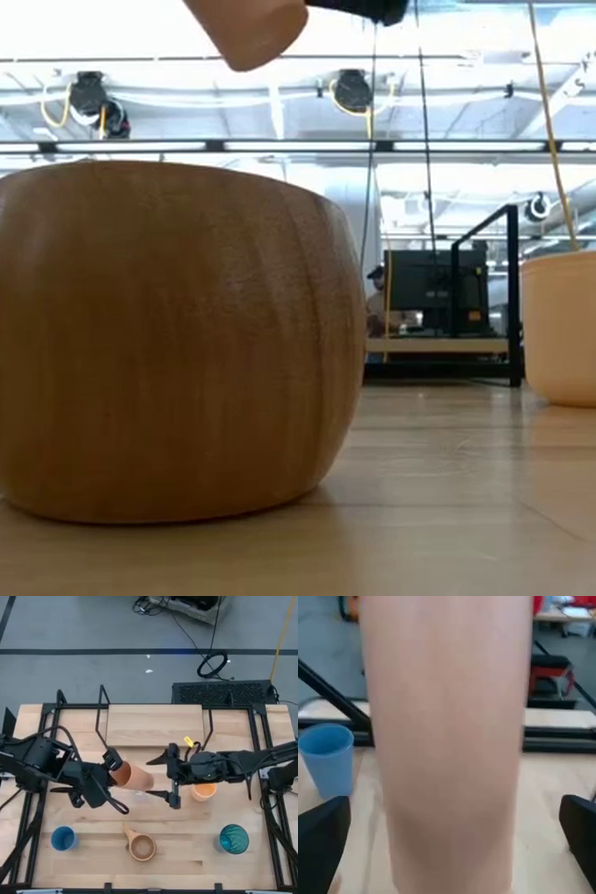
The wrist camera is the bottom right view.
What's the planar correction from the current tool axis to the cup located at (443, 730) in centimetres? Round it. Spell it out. Zero centimetres left / three centimetres up.
